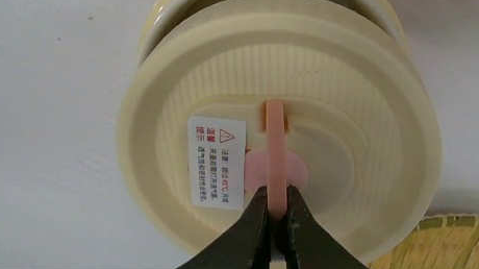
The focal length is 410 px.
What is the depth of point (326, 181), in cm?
14.6
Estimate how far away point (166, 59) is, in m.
0.125
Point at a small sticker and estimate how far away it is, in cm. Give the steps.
Location: (217, 140)
Opposite edges: (188, 163), (244, 163)
Span in pixels = 244 - 188 = 56 px
Actual span: about 2.0 cm
Distance from the camera = focal length * actual span / span in pixels = 410 * 2.0 / 56 = 14.6 cm
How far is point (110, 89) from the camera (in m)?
0.217
